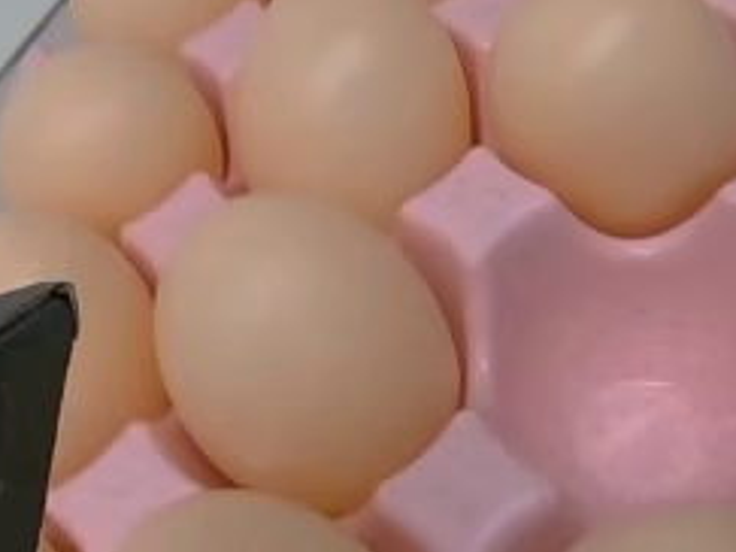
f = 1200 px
width across the tan-orange egg located at (310, 368) = 37 millimeters
